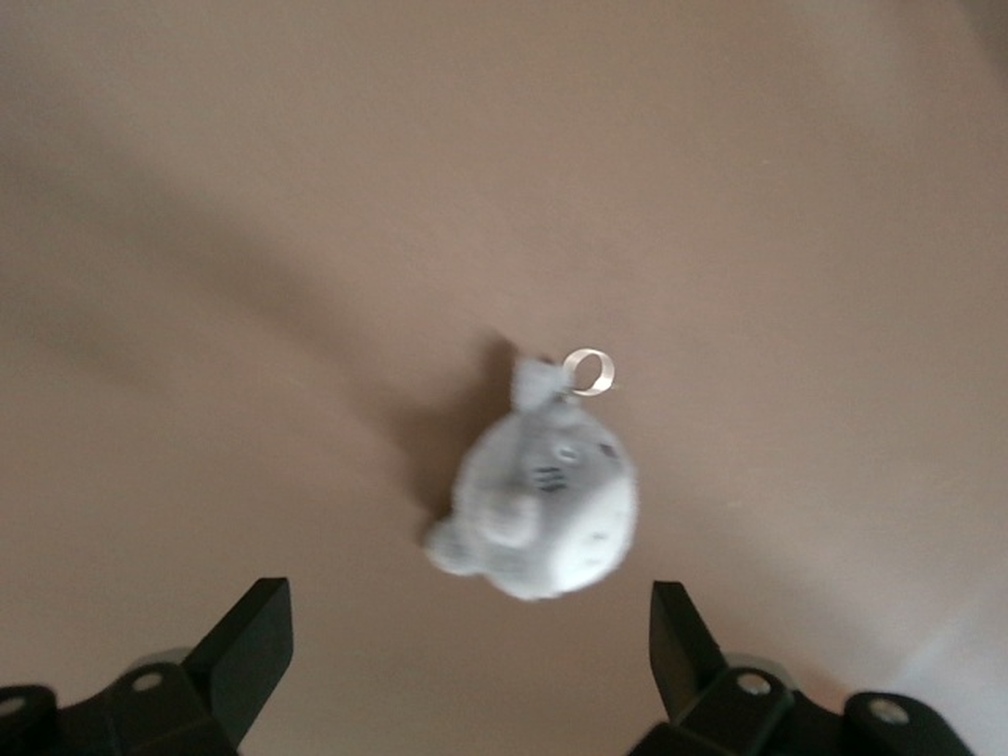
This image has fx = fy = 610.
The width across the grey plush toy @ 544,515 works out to 8.4cm.
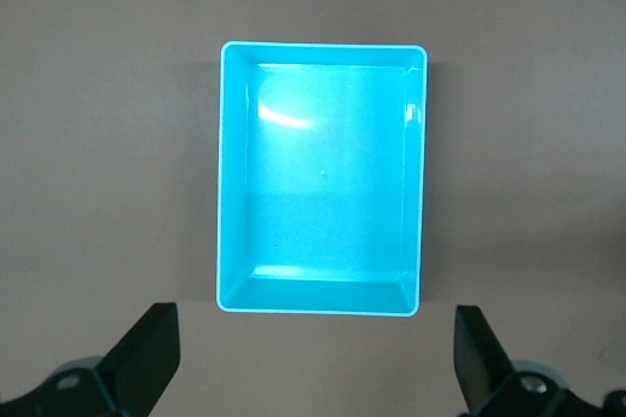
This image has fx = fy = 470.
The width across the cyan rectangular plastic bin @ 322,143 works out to 24.6cm.
